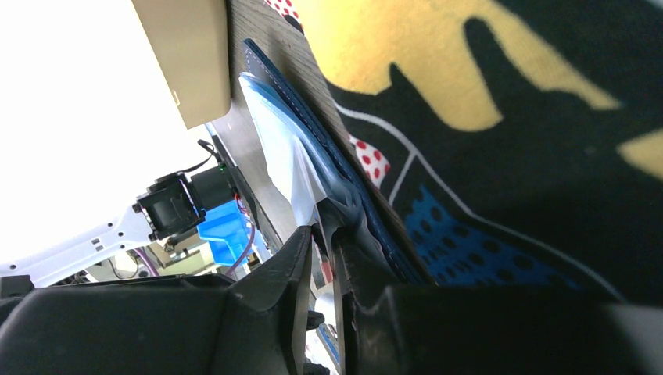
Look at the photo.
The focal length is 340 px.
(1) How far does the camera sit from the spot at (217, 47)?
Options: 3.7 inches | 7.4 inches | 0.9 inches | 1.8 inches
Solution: 7.4 inches
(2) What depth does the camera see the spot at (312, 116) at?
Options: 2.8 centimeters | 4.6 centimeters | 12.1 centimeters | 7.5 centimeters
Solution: 12.1 centimeters
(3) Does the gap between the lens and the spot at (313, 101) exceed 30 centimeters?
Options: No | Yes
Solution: No
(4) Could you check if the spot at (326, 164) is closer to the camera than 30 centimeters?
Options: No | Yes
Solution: Yes
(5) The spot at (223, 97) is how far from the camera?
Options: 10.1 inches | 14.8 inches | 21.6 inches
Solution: 10.1 inches
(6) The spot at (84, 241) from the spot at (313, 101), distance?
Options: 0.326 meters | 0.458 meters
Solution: 0.458 meters
